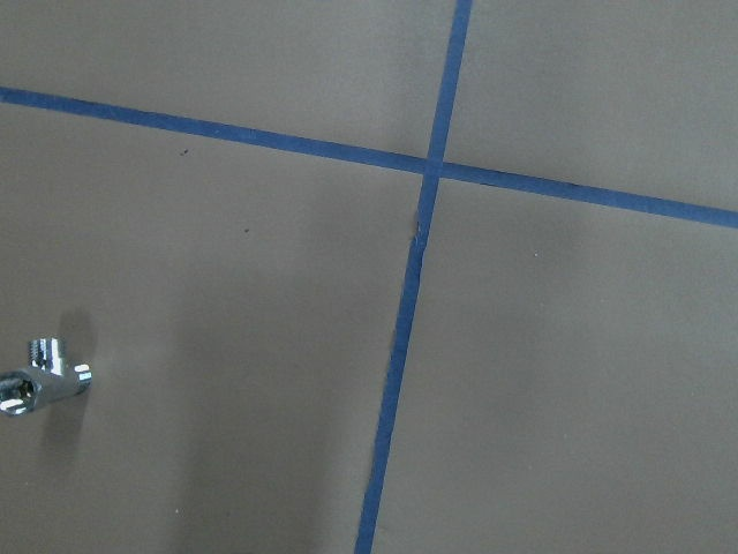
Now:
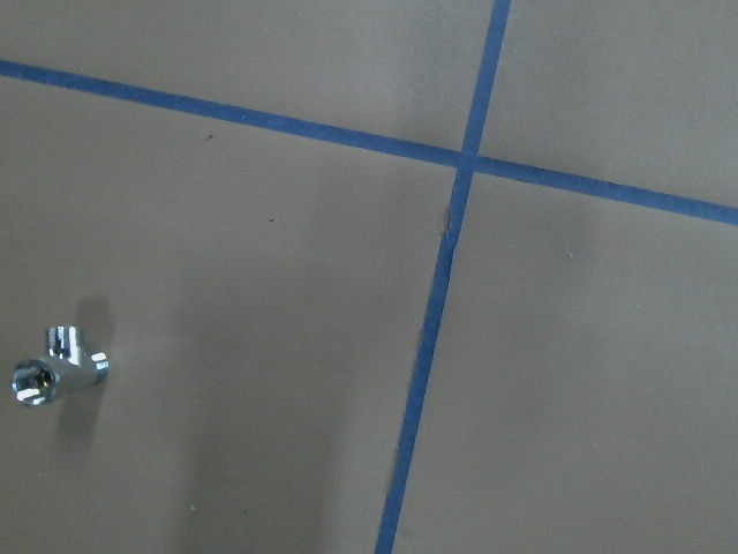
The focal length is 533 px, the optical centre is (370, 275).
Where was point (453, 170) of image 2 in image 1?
[420, 176]
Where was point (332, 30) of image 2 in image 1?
[300, 46]
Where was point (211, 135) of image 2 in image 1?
[186, 150]
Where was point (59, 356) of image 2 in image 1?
[41, 367]
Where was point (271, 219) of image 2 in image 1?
[246, 229]
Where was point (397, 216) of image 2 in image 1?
[367, 222]
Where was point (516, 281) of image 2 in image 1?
[483, 281]
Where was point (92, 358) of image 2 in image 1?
[75, 369]
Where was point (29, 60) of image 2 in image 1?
[8, 82]
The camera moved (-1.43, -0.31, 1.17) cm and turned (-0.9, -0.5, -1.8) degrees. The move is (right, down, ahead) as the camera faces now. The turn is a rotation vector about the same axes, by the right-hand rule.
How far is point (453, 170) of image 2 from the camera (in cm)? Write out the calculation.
Same point in image 1: (420, 176)
Lens distortion: small
Corrected for the turn = (420, 176) rotated by (0.9, 0.5, 1.8) degrees = (428, 169)
Disparity in x = 428 - 453 = -25 px
Pixels from centre = 428 - 370 = 58 px
Depth = (focal length × move right - pixels from centre × move ahead) / disparity = (533 × (-1.43) - 58 × 1.17) / (-25) = (-762.19 - 67.86) / (-25) = -830.05 / (-25) = 33.2 cm
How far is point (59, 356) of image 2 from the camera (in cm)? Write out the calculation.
Same point in image 1: (41, 367)
Lens distortion: small
Corrected for the turn = (41, 367) rotated by (0.9, 0.5, 1.8) degrees = (46, 348)
Disparity in x = 46 - 59 = -13 px
Pixels from centre = 46 - 370 = -324 px
Depth = (focal length × move right - pixels from centre × move ahead) / disparity = (533 × (-1.43) - (-324) × 1.17) / (-13) = (-762.19 - (-379.08)) / (-13) = -383.11 / (-13) = 29.5 cm
